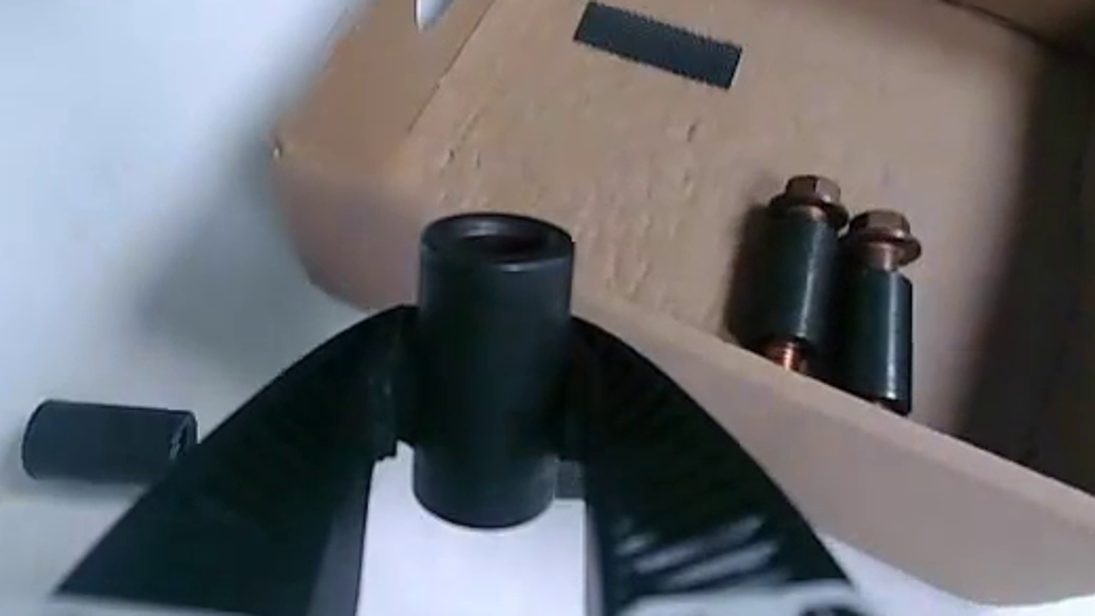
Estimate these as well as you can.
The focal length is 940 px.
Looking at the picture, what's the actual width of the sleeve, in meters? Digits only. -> 0.020
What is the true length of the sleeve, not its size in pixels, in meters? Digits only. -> 0.044
